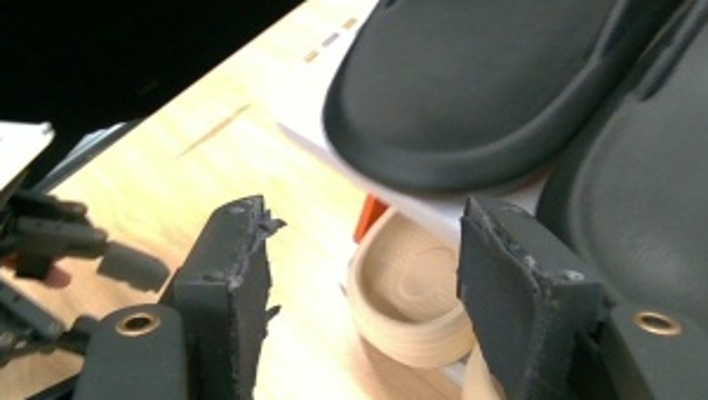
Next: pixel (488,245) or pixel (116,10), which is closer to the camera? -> Pixel (488,245).
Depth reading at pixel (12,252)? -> 271 mm.
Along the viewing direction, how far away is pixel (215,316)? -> 71 mm.
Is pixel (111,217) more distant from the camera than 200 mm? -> Yes.
